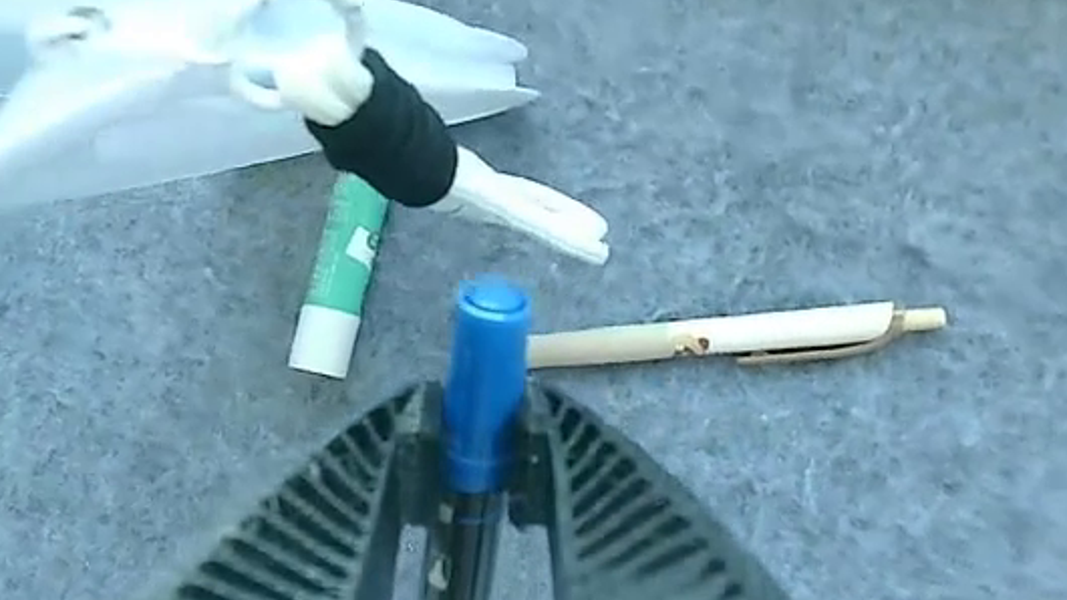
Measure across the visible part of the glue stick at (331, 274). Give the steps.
Real span ≈ 2.0 cm
Endpoints: (312, 269), (368, 284)
Span in pixels = √((368 - 312)² + (284 - 269)²) = 58 px
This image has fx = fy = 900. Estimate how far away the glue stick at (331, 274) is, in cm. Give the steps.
Distance = focal length · real span / span in pixels = 900 · 2.0 / 58 = 31.0 cm
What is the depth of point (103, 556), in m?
0.328
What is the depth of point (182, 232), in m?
0.356
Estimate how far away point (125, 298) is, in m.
0.356
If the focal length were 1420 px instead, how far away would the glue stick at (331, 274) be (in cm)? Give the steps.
Distance = focal length · real span / span in pixels = 1420 · 2.0 / 58 = 49.0 cm
